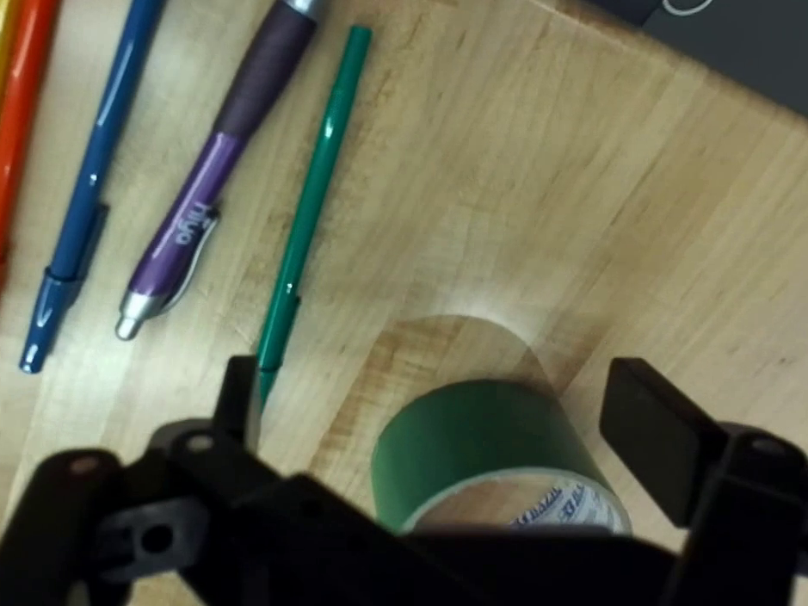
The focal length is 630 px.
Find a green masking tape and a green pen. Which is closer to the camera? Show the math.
Green masking tape: at (484, 431), depth: about 21.6 cm
Green pen: at (342, 97), depth: about 18.5 cm
Depths: 18.5 < 21.6
Answer: green pen
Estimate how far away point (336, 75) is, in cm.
18.4
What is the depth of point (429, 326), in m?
0.228
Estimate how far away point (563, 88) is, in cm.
19.1
